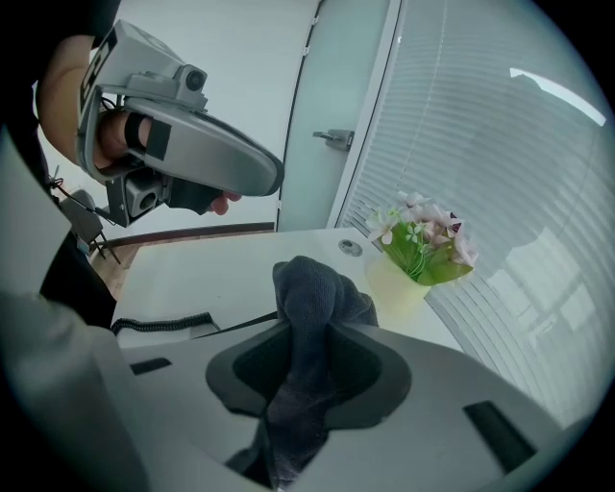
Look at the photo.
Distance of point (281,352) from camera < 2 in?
No.
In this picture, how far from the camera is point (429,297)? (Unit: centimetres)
Point (429,297) sits about 28.4 cm away.
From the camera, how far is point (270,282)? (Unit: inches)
It's about 9.6 in away.
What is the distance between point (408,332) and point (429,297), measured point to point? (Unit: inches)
roughly 5.3 in
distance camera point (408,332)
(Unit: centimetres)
The camera is 21.2 cm from point (408,332).
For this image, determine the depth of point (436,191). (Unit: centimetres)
About 25.2 cm.
